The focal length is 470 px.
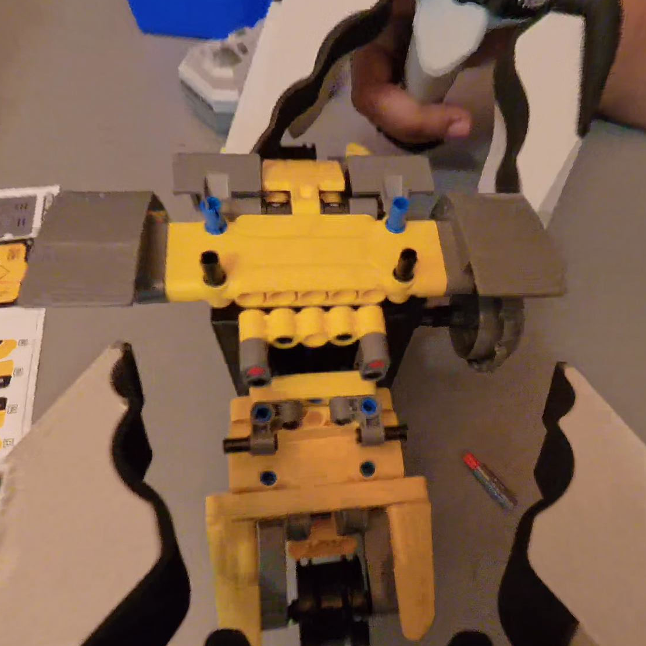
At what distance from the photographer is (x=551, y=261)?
12.0cm

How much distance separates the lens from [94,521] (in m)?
0.075

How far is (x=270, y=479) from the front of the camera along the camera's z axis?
130mm

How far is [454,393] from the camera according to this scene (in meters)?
0.236

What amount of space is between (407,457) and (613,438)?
136mm

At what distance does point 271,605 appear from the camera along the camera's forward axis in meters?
0.124

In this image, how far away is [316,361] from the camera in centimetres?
14.4

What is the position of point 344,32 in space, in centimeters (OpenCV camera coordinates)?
(0.8, -9.5, 17.5)

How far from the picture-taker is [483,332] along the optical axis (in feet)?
0.444

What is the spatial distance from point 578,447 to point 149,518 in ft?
0.264

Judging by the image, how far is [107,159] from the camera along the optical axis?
34.3 cm

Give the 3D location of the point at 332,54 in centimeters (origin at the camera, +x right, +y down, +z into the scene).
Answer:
(0.5, -8.9, 17.8)

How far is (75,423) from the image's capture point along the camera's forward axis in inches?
3.87

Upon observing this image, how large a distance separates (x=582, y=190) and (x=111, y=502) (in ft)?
1.115

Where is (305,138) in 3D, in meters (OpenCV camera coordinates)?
(-0.010, -0.123, 0.354)
